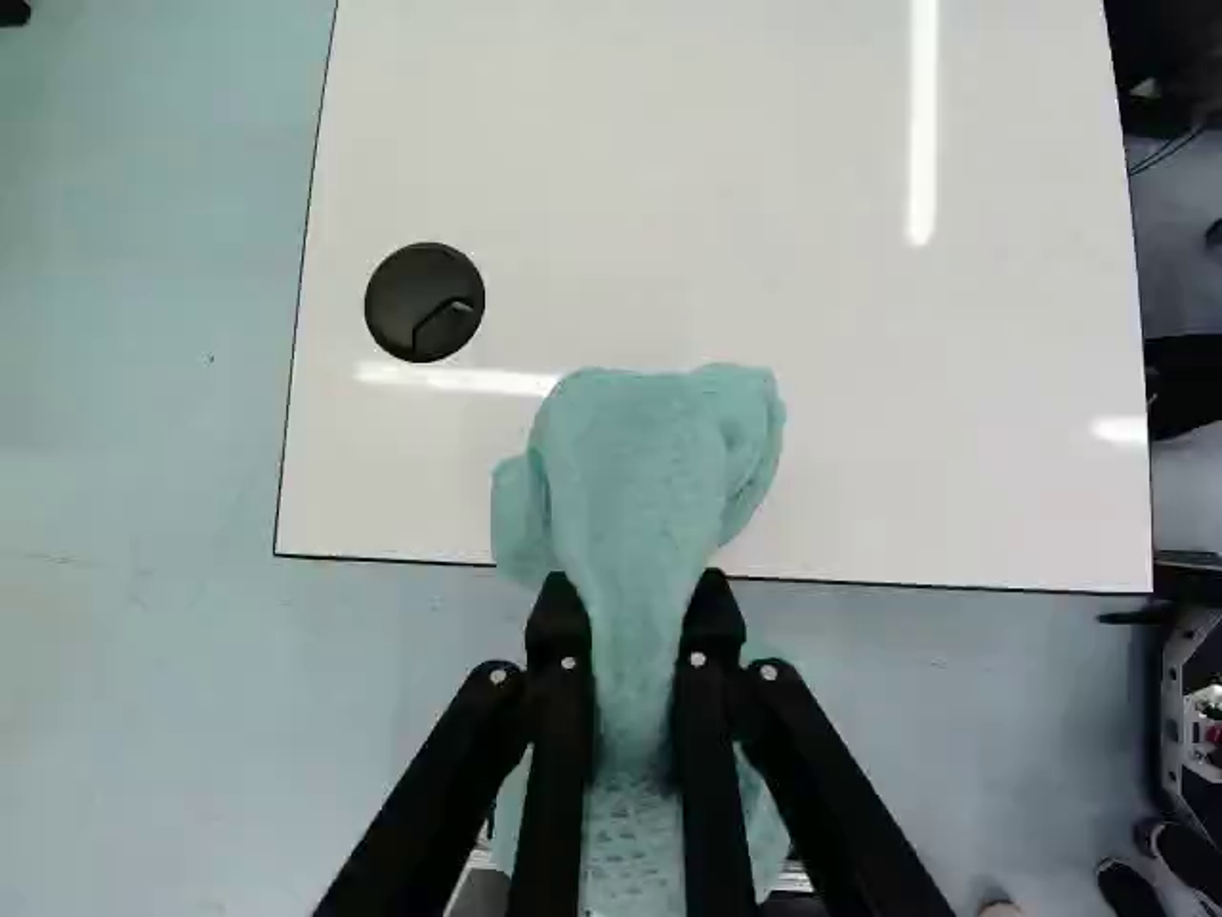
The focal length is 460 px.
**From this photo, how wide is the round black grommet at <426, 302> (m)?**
0.090m

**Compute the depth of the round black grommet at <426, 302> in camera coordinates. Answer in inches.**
13.0in

